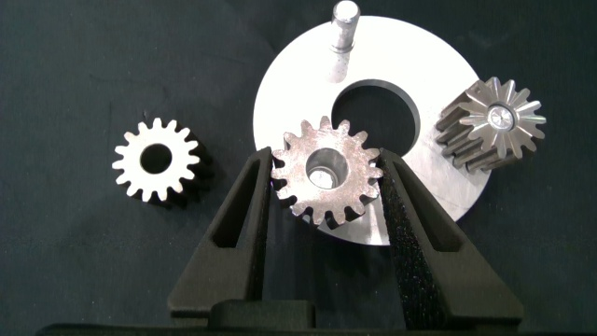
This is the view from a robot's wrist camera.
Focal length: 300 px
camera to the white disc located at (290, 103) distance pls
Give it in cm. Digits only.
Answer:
17.1
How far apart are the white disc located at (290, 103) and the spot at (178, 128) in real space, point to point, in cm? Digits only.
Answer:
6.2
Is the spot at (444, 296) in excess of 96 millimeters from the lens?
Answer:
no
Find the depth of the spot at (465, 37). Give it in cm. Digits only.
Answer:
19.4
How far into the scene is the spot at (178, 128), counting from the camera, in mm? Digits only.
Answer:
157
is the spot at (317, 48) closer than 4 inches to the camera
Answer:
no
